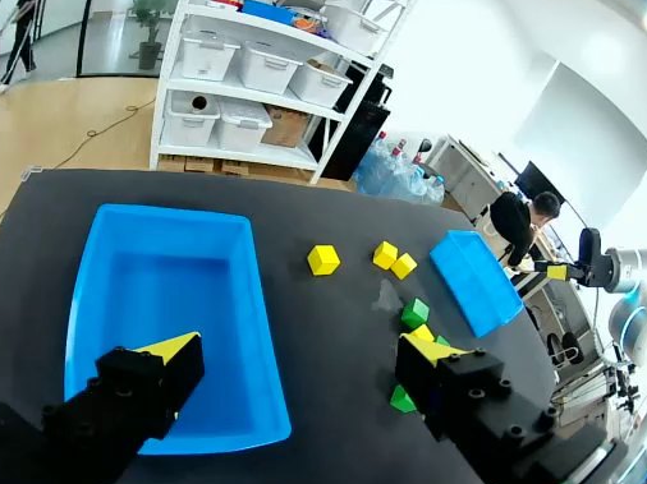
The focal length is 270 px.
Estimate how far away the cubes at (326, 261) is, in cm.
37.6
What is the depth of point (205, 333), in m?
0.26
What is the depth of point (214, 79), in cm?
115.8
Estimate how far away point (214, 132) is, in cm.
148.5
